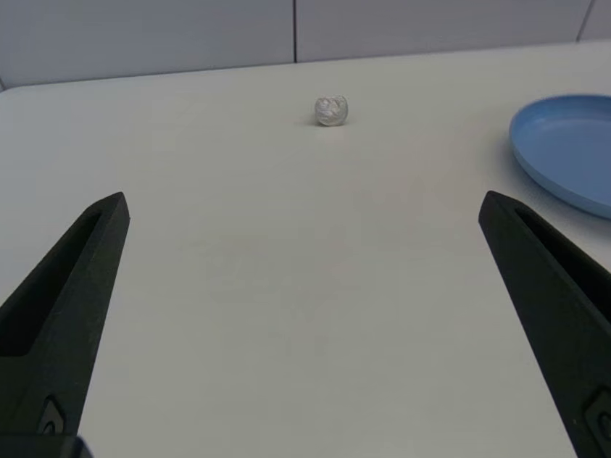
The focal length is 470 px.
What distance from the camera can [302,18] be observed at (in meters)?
0.617

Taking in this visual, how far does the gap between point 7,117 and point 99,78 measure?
5.24 inches

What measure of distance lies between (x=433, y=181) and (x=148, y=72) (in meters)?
0.422

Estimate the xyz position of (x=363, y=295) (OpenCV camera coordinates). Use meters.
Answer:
(0.042, 0.049, 0.351)

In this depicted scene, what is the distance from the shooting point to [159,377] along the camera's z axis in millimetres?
299

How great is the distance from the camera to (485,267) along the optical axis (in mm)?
371

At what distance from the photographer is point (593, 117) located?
0.515 metres

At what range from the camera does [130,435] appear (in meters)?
0.271

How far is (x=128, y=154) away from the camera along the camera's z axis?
1.619ft

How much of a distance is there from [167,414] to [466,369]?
191 mm

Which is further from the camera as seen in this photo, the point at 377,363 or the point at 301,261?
the point at 301,261

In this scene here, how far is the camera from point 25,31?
57.5 cm

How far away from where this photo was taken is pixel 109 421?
0.909 feet

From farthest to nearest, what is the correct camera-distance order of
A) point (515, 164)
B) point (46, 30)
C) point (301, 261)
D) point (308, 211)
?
point (46, 30) → point (515, 164) → point (308, 211) → point (301, 261)

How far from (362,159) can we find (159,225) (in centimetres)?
21.2

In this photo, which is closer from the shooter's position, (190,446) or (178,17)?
(190,446)

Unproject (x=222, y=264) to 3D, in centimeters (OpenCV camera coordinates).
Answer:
(-6.8, 2.9, 37.4)

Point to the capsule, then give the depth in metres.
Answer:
(332,110), 0.515 metres
